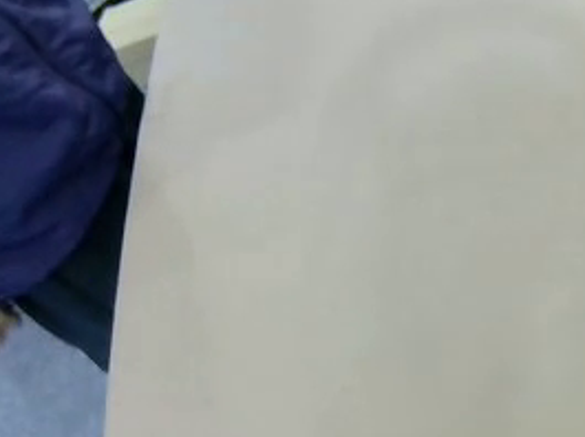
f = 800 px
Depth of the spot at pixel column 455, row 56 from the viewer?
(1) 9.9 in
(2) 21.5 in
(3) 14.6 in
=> (2) 21.5 in
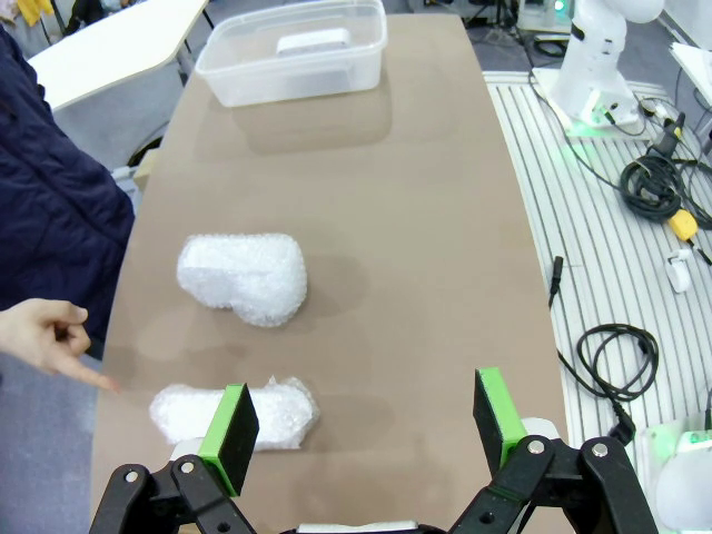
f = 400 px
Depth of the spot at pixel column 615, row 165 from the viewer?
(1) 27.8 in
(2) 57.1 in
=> (1) 27.8 in
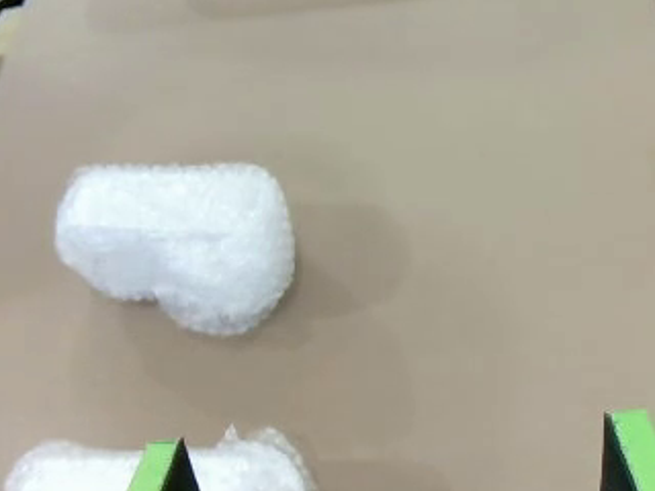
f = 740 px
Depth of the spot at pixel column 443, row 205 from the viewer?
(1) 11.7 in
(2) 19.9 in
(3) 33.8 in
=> (2) 19.9 in
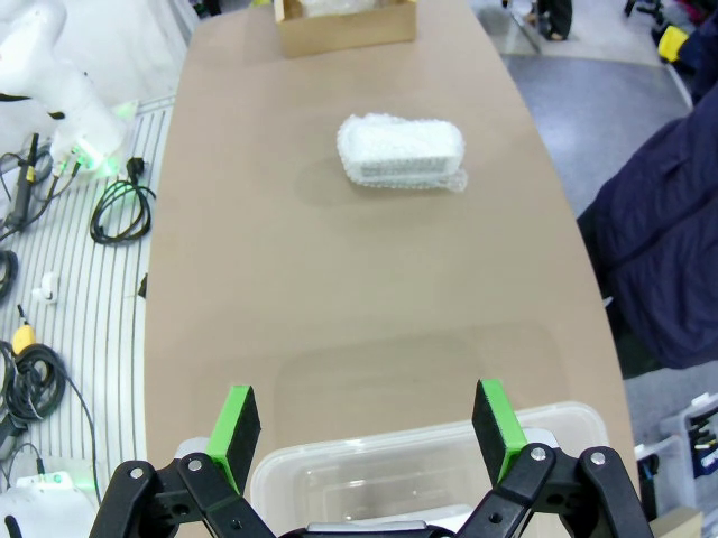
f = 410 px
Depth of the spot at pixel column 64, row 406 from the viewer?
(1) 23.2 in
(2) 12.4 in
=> (1) 23.2 in
